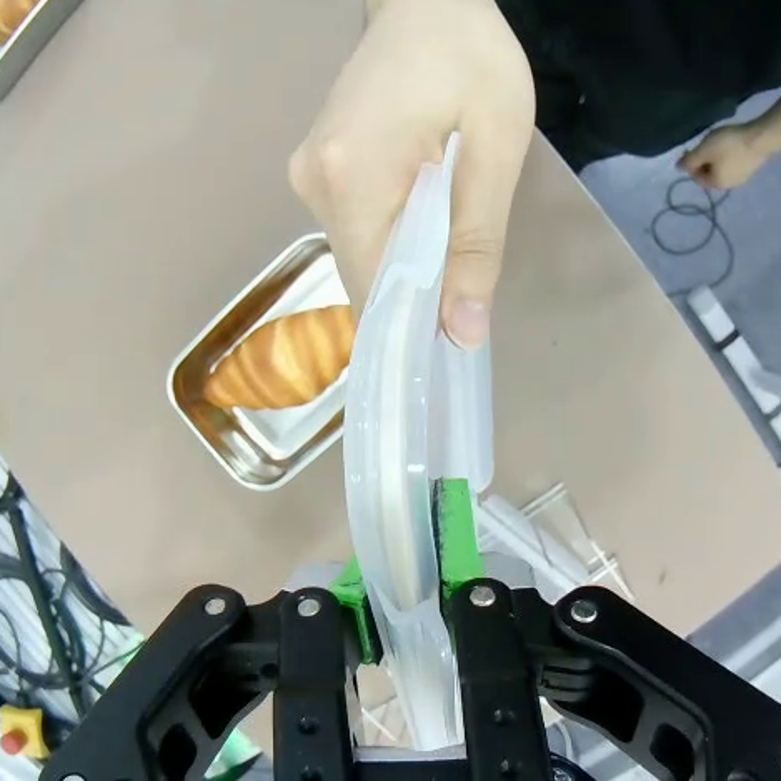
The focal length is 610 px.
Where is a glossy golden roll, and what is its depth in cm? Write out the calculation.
Location: (287, 360)
Opposite edges: (270, 321), (291, 405)
Size in the image = √((291 - 270)² + (405 - 321)²) = 87 px
True size ≈ 6.6 cm
Distance = focal length × true size / size in the image = 610 × 6.6 / 87 = 46.3 cm
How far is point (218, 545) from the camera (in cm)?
52.4
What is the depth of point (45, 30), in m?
0.425
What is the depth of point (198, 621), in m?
0.101
